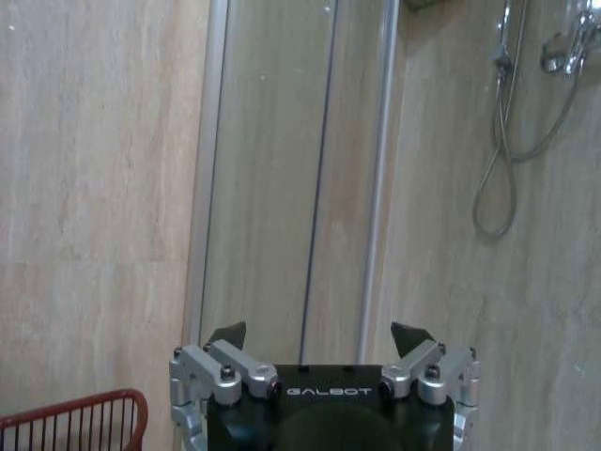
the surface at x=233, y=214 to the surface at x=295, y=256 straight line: 21.5 cm
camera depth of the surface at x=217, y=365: 13.5 cm
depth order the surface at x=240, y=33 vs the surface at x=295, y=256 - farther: the surface at x=240, y=33
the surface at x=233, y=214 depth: 65.3 cm
